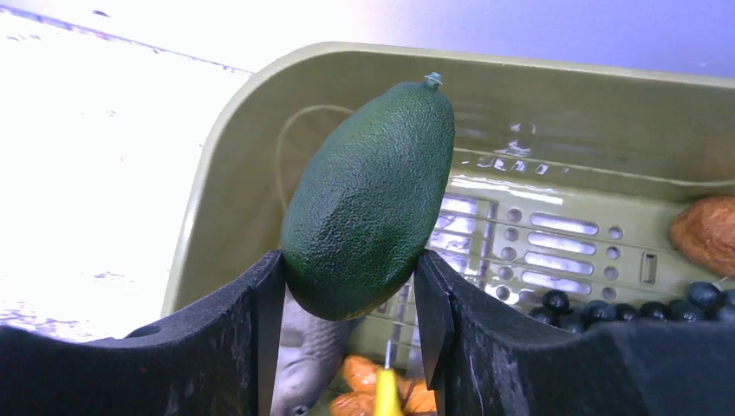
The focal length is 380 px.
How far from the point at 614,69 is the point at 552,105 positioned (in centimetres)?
3.3

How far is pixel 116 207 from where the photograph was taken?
0.389 metres

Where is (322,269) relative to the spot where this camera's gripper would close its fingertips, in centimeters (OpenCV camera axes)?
(-0.9, 0.1, -2.4)

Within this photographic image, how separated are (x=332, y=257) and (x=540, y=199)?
0.235 meters

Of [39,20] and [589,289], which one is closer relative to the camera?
[589,289]

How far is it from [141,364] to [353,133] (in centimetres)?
9.5

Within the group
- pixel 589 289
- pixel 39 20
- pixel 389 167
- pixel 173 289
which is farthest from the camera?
pixel 39 20

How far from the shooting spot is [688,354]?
0.105 ft

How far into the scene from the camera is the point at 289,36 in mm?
392

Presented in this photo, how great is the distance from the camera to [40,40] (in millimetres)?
443

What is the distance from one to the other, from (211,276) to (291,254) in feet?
0.323

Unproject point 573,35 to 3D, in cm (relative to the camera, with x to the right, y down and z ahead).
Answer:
(19.3, -16.6, 35.3)

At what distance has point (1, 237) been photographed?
403 mm

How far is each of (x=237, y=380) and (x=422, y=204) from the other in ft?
0.254

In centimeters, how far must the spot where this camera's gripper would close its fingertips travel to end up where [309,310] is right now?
2.6

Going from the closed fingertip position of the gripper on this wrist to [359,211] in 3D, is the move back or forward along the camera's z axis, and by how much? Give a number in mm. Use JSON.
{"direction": "back", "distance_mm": 26}

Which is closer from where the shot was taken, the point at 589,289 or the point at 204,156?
the point at 204,156

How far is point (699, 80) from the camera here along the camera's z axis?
0.167 metres

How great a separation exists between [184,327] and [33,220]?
46.1cm

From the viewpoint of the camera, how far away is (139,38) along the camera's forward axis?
42.3 cm

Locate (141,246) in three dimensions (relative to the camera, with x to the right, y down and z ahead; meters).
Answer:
(-0.231, 0.036, 0.376)

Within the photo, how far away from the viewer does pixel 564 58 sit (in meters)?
0.350

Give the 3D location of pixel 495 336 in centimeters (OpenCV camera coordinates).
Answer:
(2.2, 2.2, 6.4)

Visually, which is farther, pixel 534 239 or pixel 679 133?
pixel 534 239

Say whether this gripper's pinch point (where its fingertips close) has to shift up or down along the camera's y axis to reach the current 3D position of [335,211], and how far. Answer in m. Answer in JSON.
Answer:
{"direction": "up", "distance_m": 0.018}

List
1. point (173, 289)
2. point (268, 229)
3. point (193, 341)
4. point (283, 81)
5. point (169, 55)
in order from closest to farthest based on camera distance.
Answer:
point (193, 341) → point (173, 289) → point (283, 81) → point (268, 229) → point (169, 55)

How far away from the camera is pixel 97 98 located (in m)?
0.416
